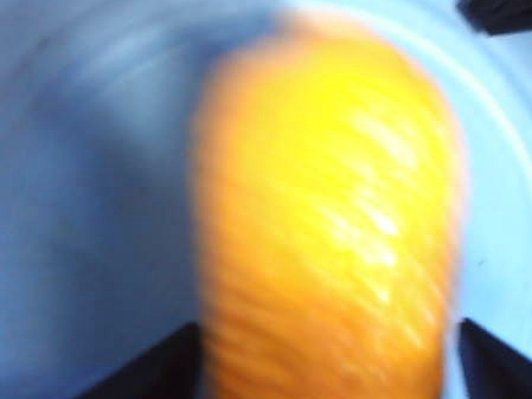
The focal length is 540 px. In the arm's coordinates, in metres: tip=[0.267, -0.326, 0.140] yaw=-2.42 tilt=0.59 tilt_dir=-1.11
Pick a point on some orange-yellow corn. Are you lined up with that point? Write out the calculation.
Orange-yellow corn: at (329, 266)
Spot straight below the gripper: (335, 335)
Offset right in the picture ~ -0.005 m
Offset up in the picture ~ 0.014 m
Picture right, in the arm's axes = (cos(yaw), sin(yaw)) = (cos(-2.42), sin(-2.42)) = (-0.751, -0.661)
Picture up, in the arm's axes = (-sin(yaw), cos(yaw)) = (0.661, -0.751)
Move = offset right * picture right + offset up * picture up = -0.005 * (-0.751, -0.661) + 0.014 * (0.661, -0.751) = (0.013, -0.007) m
Target = tip + move = (0.267, -0.326) + (0.013, -0.007) = (0.280, -0.333) m
Length of the move = sqrt(0.013**2 + (-0.007)**2) = 0.015 m
Lined up (within 0.02 m)? 0.015 < 0.02, so yes
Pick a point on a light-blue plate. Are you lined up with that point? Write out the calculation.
Light-blue plate: at (63, 159)
Spot straight below the gripper: (335, 335)
Offset right in the picture ~ -0.066 m
Offset up in the picture ~ 0.042 m
Picture right, in the arm's axes = (cos(yaw), sin(yaw)) = (cos(-2.42), sin(-2.42)) = (-0.751, -0.661)
Picture up, in the arm's axes = (-sin(yaw), cos(yaw)) = (0.661, -0.751)
Move = offset right * picture right + offset up * picture up = -0.066 * (-0.751, -0.661) + 0.042 * (0.661, -0.751) = (0.077, 0.012) m
Target = tip + move = (0.267, -0.326) + (0.077, 0.012) = (0.344, -0.314) m
Length of the move = sqrt(0.077**2 + 0.012**2) = 0.078 m
Lined up (within 0.02 m)? 0.078 >= 0.02, so no
